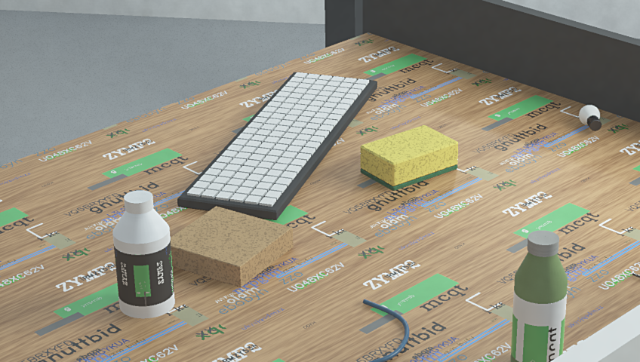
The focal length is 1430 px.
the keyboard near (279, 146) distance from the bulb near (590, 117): 0.43 m.
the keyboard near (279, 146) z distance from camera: 1.88 m.
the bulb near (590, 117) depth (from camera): 1.94 m.
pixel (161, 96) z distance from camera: 4.31 m.
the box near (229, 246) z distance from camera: 1.61 m.
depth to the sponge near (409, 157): 1.79 m.
